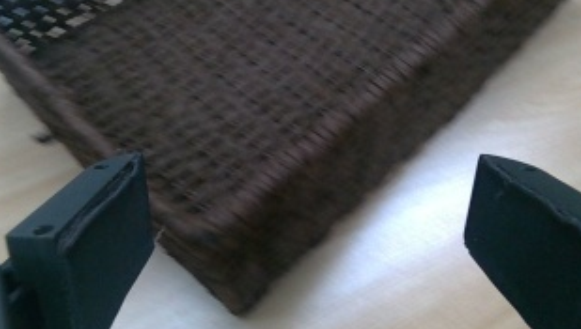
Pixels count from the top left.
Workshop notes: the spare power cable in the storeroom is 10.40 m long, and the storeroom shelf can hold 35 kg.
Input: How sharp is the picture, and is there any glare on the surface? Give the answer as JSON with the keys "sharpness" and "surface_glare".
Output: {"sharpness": "somewhat blurry", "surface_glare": true}
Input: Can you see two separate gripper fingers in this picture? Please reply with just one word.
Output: Yes
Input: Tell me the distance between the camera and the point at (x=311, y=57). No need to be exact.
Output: Maybe 31cm.
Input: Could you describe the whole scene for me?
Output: A dark brown woven basket sits at an angle on a pale, wood-like surface. Two dark gripper fingers reach in from the left and right edges of the view. Light reflects off the surface beside the basket.
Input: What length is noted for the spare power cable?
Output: The spare power cable is noted as 10.40 m long.
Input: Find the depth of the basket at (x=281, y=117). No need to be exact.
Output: I'd estimate 28cm.
